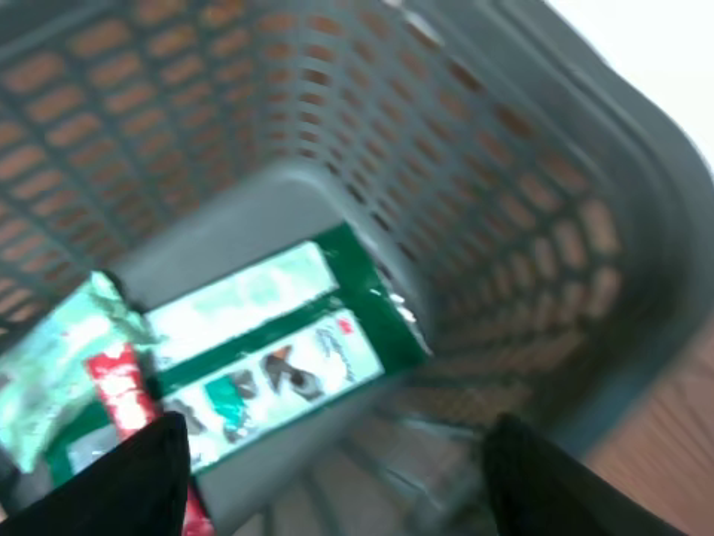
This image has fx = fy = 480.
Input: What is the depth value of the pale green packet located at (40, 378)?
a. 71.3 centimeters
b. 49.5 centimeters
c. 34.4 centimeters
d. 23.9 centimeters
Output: c
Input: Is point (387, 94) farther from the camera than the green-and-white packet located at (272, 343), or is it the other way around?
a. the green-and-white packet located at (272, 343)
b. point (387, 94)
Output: a
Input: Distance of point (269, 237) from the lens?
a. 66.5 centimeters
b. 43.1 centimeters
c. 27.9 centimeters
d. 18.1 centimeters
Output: b
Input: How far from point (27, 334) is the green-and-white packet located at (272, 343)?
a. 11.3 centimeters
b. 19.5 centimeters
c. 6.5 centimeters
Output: b
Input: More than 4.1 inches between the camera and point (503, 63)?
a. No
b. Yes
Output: b
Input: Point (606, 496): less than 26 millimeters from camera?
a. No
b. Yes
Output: a
